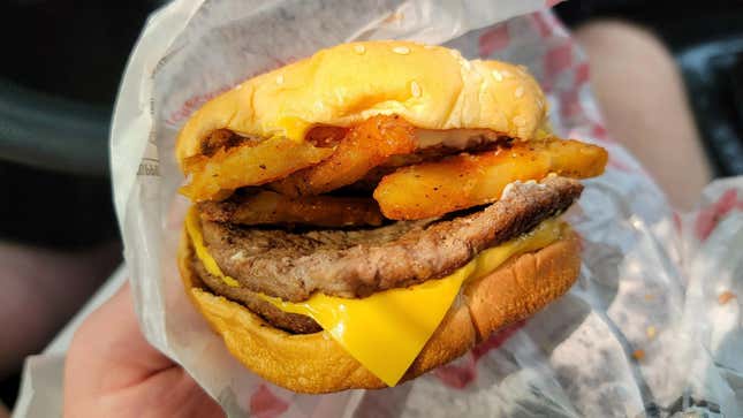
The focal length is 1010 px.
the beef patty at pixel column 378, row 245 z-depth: 10.3 inches
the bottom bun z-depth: 10.0 inches
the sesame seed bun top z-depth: 10.2 inches
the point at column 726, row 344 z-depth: 12.1 inches
